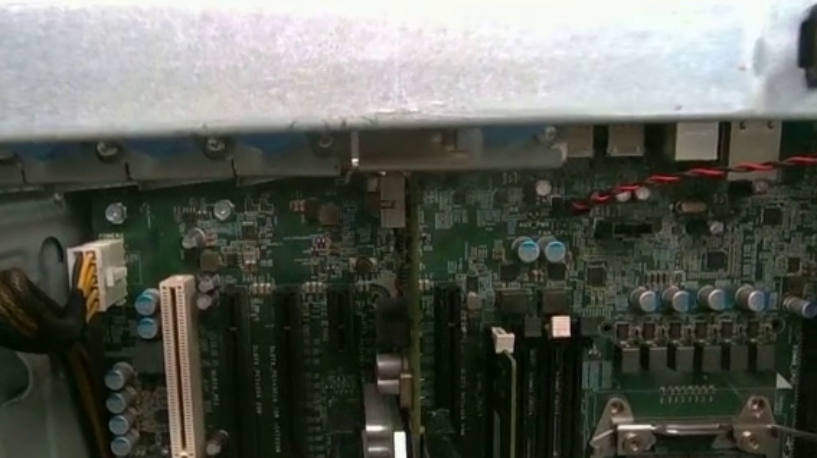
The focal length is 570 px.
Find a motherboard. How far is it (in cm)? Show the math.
Location: (614, 342)
Endpoints: (130, 301), (801, 361)
Size in pixels = sqrt((801 - 130)^2 + (361 - 301)^2) = 674 px
Actual size ≈ 26.4 cm
Distance from the camera = focal length * actual size / size in pixels = 570 * 26.4 / 674 = 22.3 cm
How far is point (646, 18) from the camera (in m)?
0.063
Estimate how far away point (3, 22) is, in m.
0.064
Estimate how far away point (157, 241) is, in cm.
21.7
